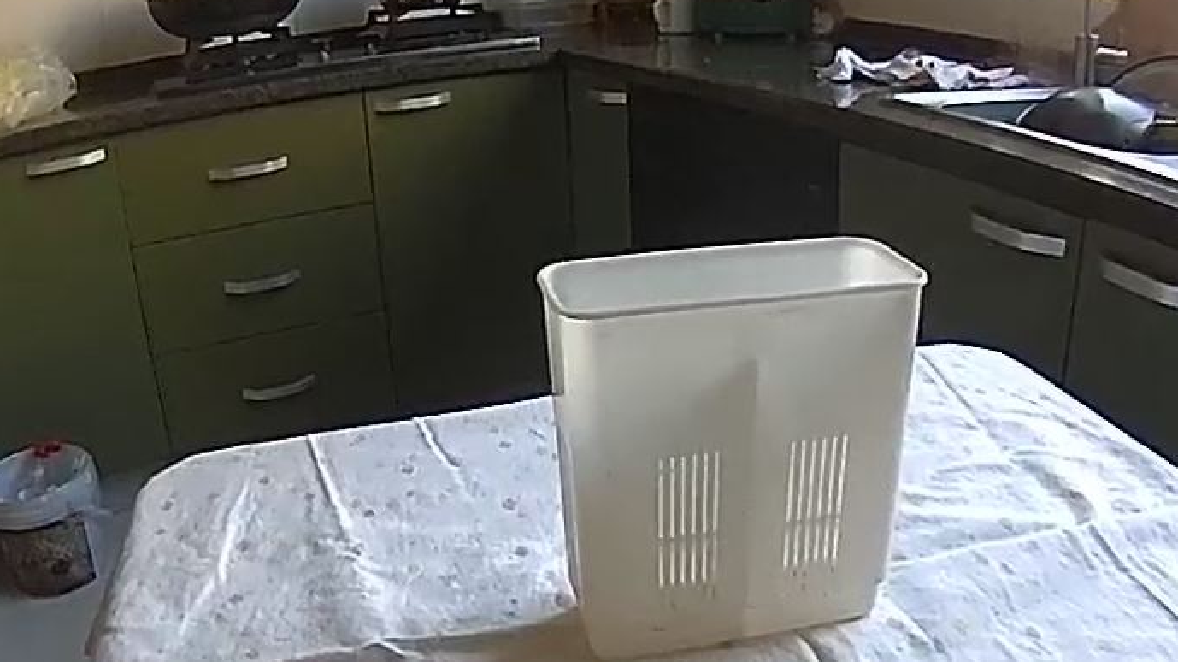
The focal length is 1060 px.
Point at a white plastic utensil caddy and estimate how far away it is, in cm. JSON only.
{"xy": [729, 387], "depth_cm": 39.1}
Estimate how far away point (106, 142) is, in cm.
171.0
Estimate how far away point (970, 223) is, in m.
1.03
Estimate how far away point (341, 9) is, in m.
2.29
